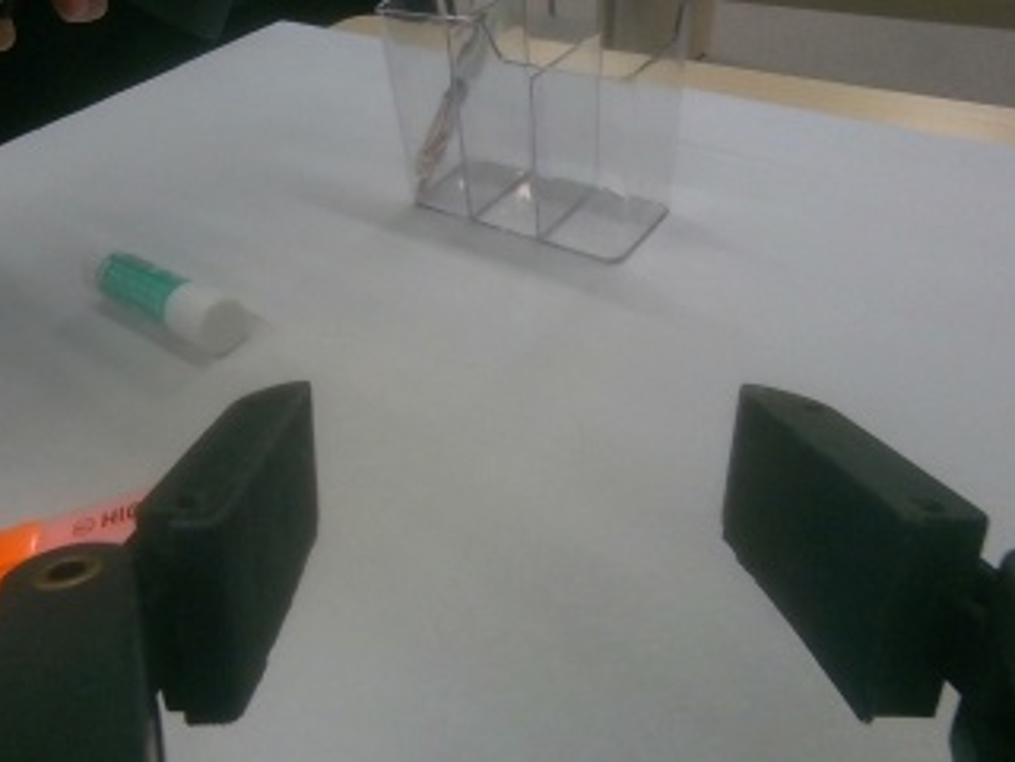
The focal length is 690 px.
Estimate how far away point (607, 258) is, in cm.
32.0
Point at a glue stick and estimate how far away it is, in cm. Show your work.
Position in the image: (204, 319)
Opposite edges: (153, 323), (176, 278)
Apparent span = sqrt((176 - 153)^2 + (323 - 278)^2) = 51 px
Actual span: about 2.3 cm
Depth = focal length * actual span / apparent span = 690 * 2.3 / 51 = 31.1 cm
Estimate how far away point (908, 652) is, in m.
0.069
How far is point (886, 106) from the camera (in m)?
0.447
